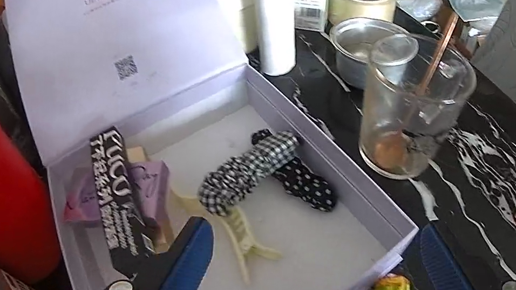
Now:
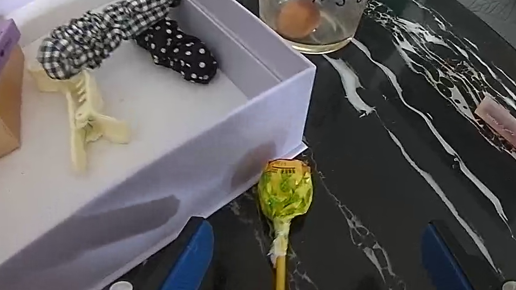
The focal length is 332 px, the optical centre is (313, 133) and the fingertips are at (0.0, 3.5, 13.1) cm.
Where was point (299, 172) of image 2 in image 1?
[403, 285]
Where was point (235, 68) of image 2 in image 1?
[352, 203]
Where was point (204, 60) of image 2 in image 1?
[330, 198]
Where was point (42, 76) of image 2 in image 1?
[194, 205]
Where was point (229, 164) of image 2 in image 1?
[364, 285]
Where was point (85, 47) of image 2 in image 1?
[237, 190]
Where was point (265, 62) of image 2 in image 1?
[380, 210]
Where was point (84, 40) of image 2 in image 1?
[237, 186]
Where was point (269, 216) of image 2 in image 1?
out of view
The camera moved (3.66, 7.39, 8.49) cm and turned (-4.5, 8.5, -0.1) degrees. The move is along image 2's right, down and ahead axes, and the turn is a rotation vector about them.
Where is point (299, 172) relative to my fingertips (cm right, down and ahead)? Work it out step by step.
Same point in image 1: (403, 285)
Lens distortion: too large to triangulate
Estimated depth ~ 14.2 cm
Right of the camera = (x - centre x) * depth / focal length = (299 - 313) * 14.2 / 332 = -0.6 cm
Down from the camera = (y - centre y) * depth / focal length = (172 - 133) * 14.2 / 332 = 1.7 cm
From the fingertips = (right, down, depth) - fingertips = (-0.6, 1.7, 14.2) - (0.0, 3.5, 13.1) = (-0.6, -1.8, 1.1) cm
Would the fingertips close on that exact spot? no
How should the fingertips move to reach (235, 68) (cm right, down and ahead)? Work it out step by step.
Same point in image 1: (352, 203)
Lens distortion: small
Without the rotation = (352, 203) rotated by (4.5, -8.5, 0.1) degrees = (302, 176)
Shift in y = 176 - 68 = 108 px
Pixels from centre = 176 - 133 = 43 px
Depth = (focal length * move down - pixels from centre * move ahead) / shift = (332 * 7.39 - 43 * 8.49) / 108 = (2453.48 - 365.07) / 108 = 2088.41 / 108 = 19.3 cm
Right of the camera ~ -4.7 cm
Down from the camera ~ -3.9 cm
From the fingertips = (right, down, depth) - fingertips = (-4.7, -3.9, 19.3) - (0.0, 3.5, 13.1) = (-4.7, -7.4, 6.2) cm
Would the fingertips close on that exact spot? no
